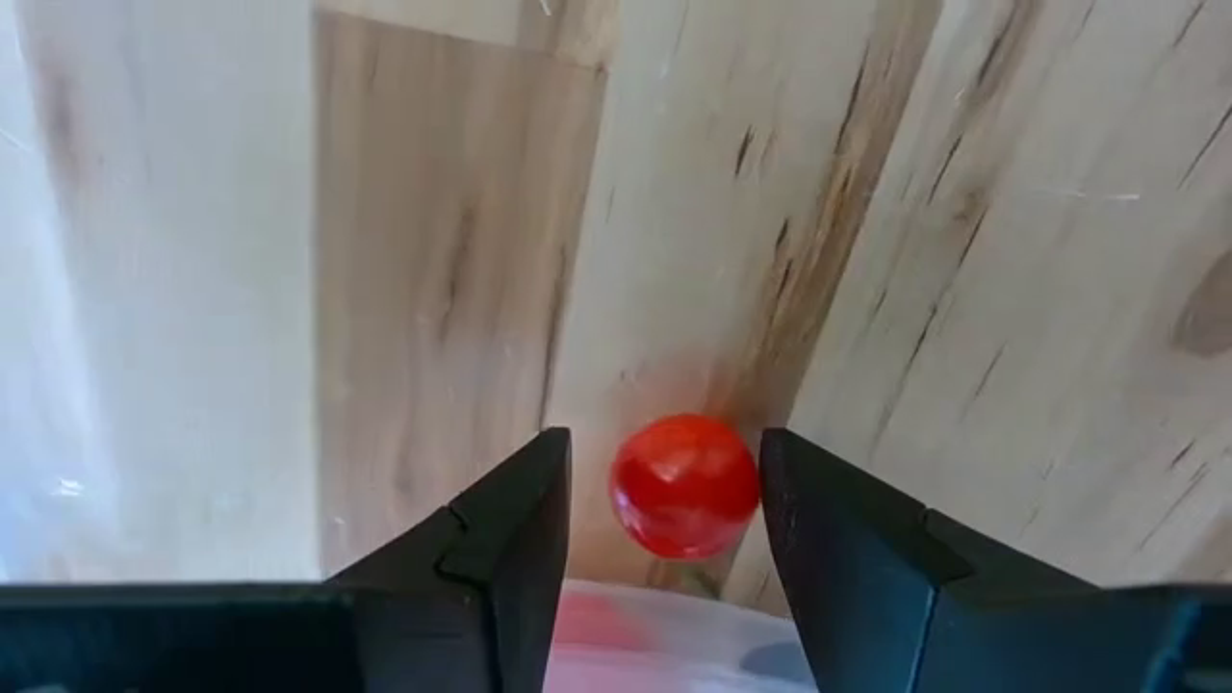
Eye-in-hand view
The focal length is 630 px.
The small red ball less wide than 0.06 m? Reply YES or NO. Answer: YES
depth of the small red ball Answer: approx. 0.104 m
